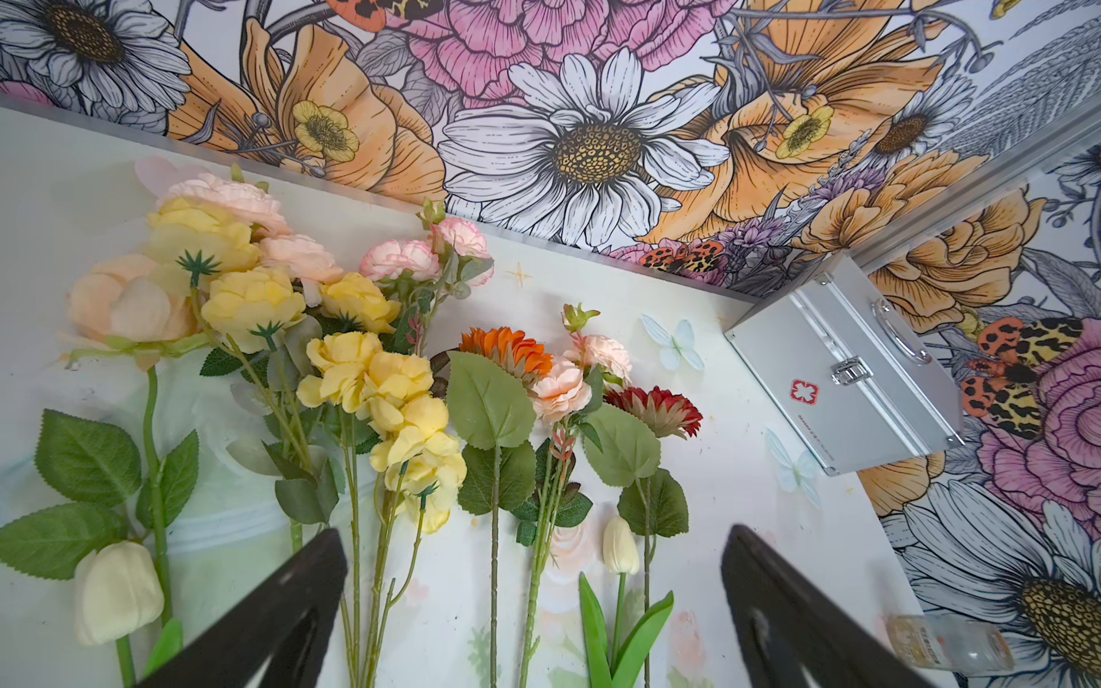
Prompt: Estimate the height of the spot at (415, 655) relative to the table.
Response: Its height is 0 millimetres.

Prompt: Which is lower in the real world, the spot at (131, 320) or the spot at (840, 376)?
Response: It's the spot at (131, 320).

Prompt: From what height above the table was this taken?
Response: The camera is at 334 millimetres.

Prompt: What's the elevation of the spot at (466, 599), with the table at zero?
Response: It's 0 millimetres up.

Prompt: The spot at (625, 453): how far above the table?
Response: Its height is 24 millimetres.

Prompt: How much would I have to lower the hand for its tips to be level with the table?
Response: I'd estimate 239 millimetres.

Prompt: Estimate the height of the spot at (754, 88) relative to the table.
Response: Its height is 253 millimetres.

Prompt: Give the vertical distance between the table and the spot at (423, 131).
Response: Its height is 78 millimetres.

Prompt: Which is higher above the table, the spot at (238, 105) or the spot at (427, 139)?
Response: The spot at (427, 139) is higher.

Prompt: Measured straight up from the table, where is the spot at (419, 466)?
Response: Its height is 38 millimetres.

